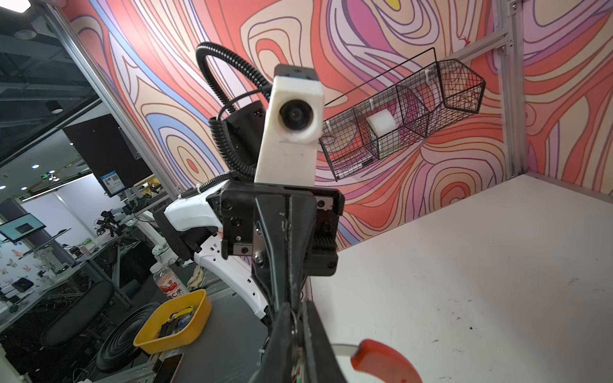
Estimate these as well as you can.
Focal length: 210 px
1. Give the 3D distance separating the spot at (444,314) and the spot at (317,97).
Approx. 51.7 cm
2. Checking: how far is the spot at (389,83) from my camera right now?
Approx. 60.1 cm
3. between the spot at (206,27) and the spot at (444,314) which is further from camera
The spot at (206,27)
